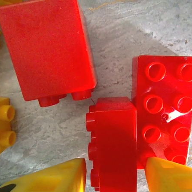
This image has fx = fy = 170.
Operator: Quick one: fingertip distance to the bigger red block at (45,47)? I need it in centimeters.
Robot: 6.9
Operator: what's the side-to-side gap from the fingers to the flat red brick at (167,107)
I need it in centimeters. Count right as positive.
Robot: 2.8
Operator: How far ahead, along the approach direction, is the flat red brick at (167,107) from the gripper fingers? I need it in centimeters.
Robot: 1.3
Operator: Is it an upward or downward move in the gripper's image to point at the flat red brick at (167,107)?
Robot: up
